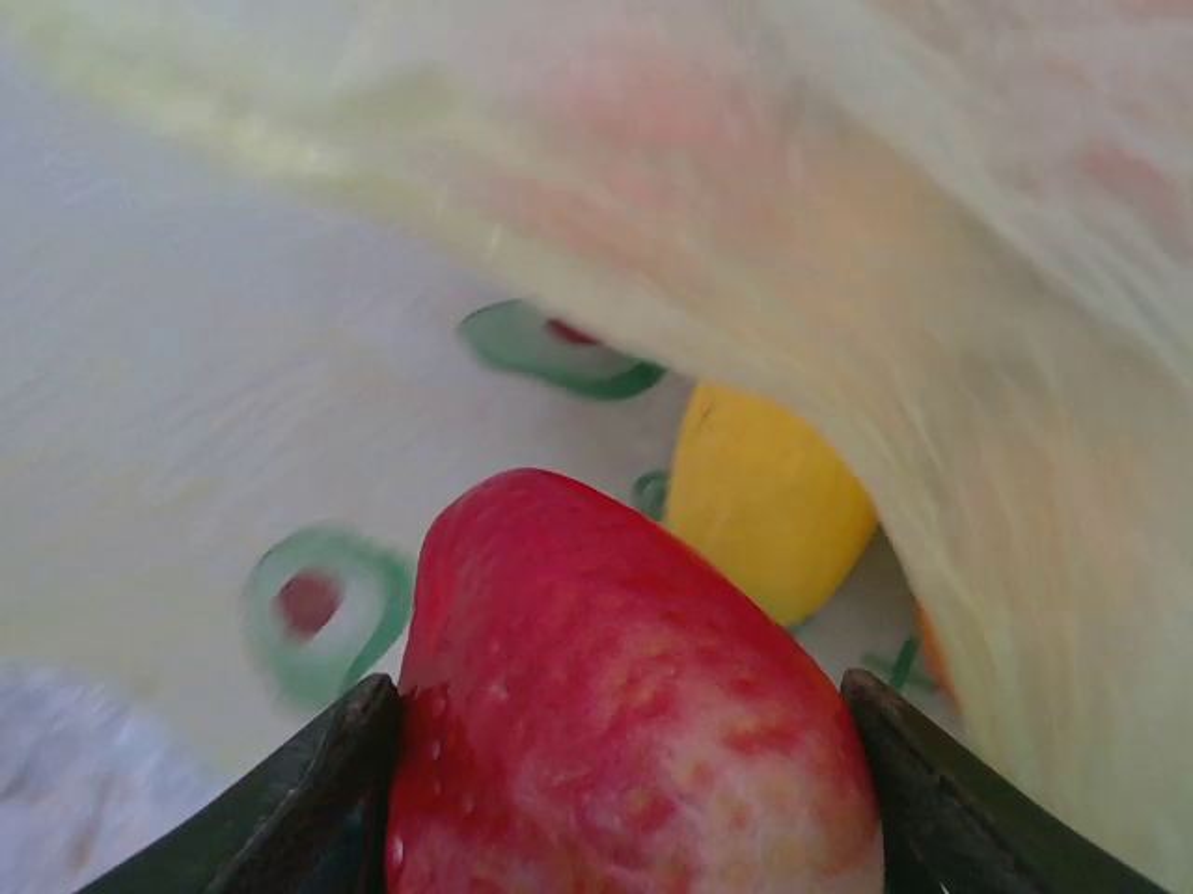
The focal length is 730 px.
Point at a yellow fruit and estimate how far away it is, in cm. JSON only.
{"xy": [765, 498], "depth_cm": 14.7}
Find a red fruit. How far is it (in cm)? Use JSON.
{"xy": [619, 731], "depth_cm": 7.0}
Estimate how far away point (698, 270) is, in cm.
22.0
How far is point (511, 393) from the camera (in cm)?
23.0
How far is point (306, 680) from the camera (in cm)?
22.8
